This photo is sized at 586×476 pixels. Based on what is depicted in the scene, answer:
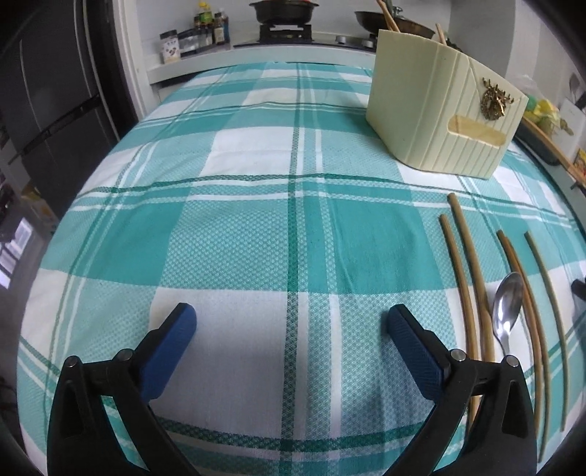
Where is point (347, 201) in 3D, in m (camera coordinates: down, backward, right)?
(-0.029, -0.155, 0.039)

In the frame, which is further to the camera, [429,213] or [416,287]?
[429,213]

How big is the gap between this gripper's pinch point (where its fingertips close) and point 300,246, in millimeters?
33

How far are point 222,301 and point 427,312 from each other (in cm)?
11.3

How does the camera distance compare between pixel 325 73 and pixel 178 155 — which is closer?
pixel 178 155

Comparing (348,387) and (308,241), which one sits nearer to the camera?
(348,387)

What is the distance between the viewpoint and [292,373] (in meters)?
0.092

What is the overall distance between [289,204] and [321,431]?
0.447ft

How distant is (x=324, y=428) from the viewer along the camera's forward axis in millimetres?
75

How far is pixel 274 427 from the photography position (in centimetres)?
7.6

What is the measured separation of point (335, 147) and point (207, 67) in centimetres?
52.5

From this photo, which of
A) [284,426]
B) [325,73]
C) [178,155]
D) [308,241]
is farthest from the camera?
[325,73]

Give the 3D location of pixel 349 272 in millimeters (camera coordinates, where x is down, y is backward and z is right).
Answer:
(17, -123, 33)

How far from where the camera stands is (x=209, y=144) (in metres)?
0.204

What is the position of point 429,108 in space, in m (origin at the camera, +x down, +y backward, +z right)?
(-0.110, -0.135, 0.112)

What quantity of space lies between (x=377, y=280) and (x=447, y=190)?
0.126 meters

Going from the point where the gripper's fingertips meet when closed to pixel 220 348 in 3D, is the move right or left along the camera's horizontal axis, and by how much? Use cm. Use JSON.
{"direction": "left", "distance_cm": 3.4}

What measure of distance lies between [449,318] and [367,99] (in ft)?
1.117

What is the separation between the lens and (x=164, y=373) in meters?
0.068

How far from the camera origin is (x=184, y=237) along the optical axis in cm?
13.6

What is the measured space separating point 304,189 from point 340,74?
43.1cm

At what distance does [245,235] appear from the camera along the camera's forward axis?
0.137 m

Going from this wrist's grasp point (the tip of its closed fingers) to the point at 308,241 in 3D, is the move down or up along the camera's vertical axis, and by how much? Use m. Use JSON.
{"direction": "up", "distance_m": 0.036}

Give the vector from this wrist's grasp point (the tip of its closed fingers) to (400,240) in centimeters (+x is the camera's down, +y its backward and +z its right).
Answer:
(-3.6, -0.5, 7.2)

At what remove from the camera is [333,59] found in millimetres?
437

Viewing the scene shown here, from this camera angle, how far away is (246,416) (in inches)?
3.10

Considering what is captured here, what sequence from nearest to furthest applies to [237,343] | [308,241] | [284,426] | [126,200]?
[284,426], [237,343], [308,241], [126,200]
